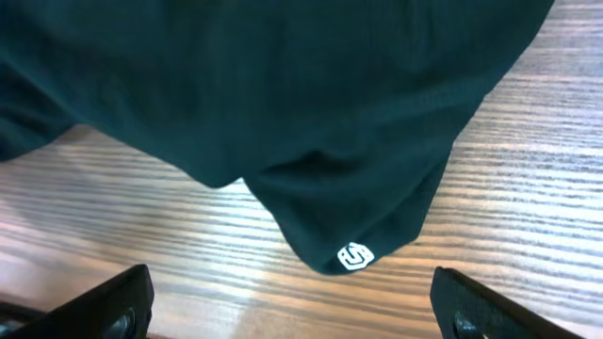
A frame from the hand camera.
sensor-to-pixel <350, 121> distance (centimetres):
13
larger camera distance pixel <228, 41> or pixel <115, 224>:
pixel <115, 224>
d(pixel <175, 73>, pixel <360, 28>) (centimetres):
9
estimated 3D distance, pixel <228, 41> to pixel <350, 121> (centimetres):
7
pixel <313, 317> ↔ pixel <115, 224> distance (centimetres):
18
pixel <313, 317> camera distance (centimetres):
23
